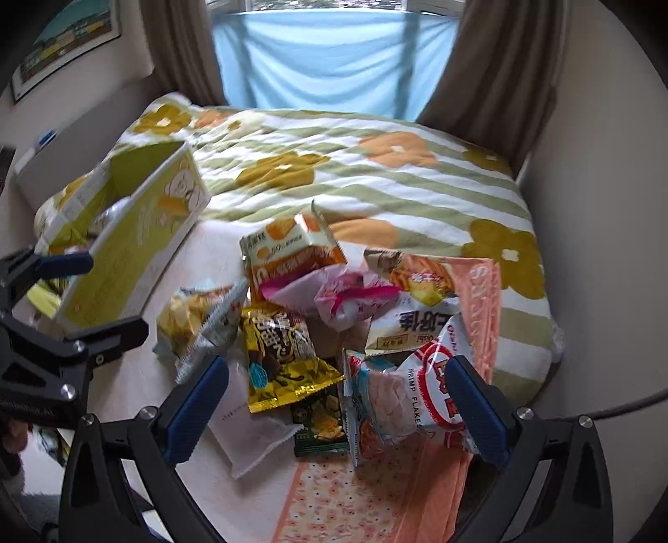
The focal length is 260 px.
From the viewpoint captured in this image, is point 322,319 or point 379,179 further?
point 379,179

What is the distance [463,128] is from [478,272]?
1061mm

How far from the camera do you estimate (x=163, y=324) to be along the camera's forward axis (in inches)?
8.21

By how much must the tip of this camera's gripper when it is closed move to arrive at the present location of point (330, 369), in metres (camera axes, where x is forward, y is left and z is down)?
(0.090, 0.004, 0.038)

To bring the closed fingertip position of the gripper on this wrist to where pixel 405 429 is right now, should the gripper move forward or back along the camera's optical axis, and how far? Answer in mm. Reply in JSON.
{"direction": "forward", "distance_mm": 29}

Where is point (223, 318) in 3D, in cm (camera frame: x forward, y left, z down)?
(22.2, 10.2, 3.2)

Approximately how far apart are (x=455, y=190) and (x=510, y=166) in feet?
1.935

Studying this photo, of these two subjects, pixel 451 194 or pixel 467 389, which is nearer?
pixel 467 389

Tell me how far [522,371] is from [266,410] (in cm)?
50.0

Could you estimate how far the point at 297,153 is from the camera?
0.815m

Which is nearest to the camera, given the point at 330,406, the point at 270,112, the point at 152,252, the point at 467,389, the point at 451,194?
the point at 467,389

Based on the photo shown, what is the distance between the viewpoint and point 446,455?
0.567 feet

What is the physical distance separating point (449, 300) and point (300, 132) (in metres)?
0.951

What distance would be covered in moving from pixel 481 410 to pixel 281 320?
194 mm

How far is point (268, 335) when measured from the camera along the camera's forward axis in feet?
0.741

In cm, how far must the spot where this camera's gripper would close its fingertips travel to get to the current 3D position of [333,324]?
10.9

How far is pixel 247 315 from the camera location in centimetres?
24.4

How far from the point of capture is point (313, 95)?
3.846 ft

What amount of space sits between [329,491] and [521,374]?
0.451 m

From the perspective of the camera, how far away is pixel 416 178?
73.1 centimetres

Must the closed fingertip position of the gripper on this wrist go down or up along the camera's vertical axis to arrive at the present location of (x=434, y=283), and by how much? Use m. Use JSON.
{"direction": "up", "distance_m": 0.037}

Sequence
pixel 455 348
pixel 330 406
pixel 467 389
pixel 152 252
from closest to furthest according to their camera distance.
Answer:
pixel 467 389 → pixel 455 348 → pixel 330 406 → pixel 152 252

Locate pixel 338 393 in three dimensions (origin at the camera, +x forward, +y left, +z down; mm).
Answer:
(233, -5, 105)

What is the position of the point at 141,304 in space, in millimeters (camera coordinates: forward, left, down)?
(276, 260, 27)

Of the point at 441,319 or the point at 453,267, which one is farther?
the point at 453,267

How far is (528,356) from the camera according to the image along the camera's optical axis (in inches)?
16.11

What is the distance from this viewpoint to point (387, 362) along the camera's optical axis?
8.68 inches
